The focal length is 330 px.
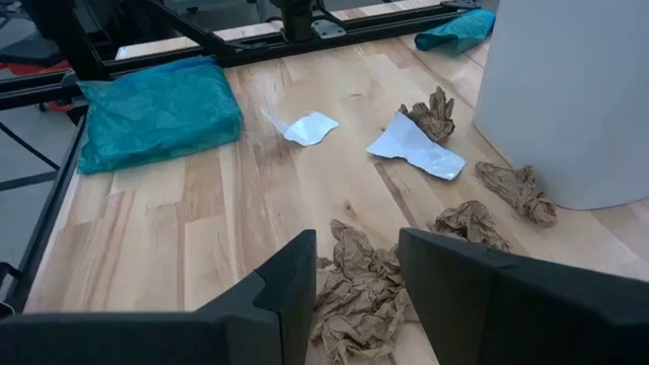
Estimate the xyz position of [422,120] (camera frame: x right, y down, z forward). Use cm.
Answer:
(11.5, -7.8, 39.3)

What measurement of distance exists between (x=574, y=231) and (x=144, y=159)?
48.7cm

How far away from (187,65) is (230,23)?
2.386 meters

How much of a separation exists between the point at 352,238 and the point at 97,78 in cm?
52.9

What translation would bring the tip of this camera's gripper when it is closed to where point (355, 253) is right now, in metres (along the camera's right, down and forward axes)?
(0.015, 0.042, 0.180)

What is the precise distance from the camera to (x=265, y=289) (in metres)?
0.066

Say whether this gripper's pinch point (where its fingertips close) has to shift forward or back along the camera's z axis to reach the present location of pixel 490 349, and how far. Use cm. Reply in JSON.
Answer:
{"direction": "back", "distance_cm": 5.1}

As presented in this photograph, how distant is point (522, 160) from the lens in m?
0.357

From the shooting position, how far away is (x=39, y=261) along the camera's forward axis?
32.5 centimetres

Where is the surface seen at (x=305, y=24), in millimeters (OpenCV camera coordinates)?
(-37, -290, 592)

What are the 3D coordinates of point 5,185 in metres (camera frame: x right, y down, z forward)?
(-1.547, 0.000, 1.574)

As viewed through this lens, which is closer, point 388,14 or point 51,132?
point 388,14

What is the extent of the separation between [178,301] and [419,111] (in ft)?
1.053

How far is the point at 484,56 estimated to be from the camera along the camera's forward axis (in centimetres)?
57.0

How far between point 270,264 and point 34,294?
1.134ft

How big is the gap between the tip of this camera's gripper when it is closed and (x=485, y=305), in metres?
0.052

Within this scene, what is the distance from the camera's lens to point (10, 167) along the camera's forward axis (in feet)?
5.454

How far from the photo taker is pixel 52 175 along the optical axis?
5.265 feet

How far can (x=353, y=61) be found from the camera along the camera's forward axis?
1.908 ft

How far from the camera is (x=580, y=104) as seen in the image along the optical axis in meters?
0.274

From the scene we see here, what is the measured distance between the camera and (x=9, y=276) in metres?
0.313

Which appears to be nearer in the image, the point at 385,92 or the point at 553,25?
the point at 553,25

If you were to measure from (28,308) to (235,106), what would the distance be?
30.7 cm

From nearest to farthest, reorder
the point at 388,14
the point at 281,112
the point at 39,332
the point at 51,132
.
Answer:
the point at 39,332 < the point at 281,112 < the point at 388,14 < the point at 51,132

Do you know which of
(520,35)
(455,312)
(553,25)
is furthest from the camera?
(520,35)

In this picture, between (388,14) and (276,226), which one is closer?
(276,226)

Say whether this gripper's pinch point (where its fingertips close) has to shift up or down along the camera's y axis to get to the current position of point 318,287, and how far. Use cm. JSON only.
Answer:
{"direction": "down", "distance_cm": 6.4}
